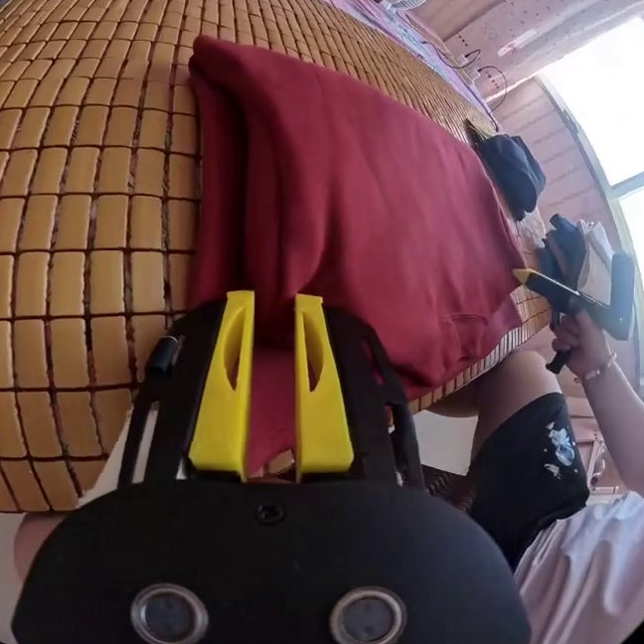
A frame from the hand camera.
Compute the depth of point 217,69 in camera coordinates. (in cm) Format: JSON
Answer:
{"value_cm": 14.3}
Give me the depth of point 434,96. (in cm) Format: JSON
Answer:
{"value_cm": 49.3}
What's the camera's distance to point 143,178? (in cm) Format: JSON
Answer:
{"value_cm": 13.1}
Give me the direct distance from point 494,503 to point 33,307. (in cm) Format: JSON
Answer:
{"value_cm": 49.5}
